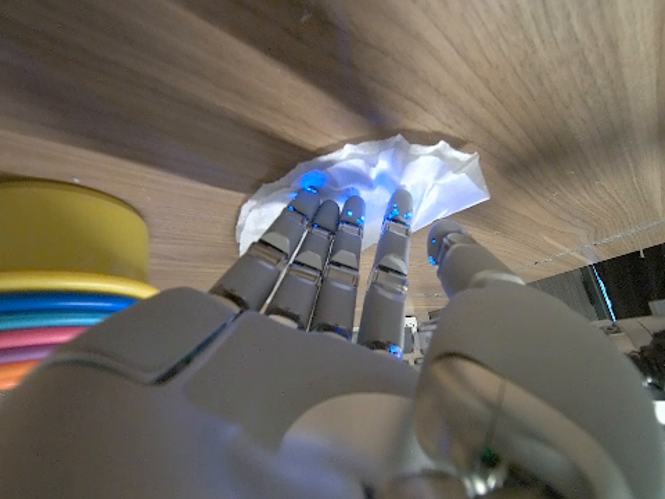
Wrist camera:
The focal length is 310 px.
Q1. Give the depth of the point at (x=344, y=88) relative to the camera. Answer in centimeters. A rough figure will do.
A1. Around 11 centimetres.

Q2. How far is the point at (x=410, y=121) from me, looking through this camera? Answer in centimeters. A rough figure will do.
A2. Around 13 centimetres.

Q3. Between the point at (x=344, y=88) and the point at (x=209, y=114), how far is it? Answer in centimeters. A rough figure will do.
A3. Around 5 centimetres.

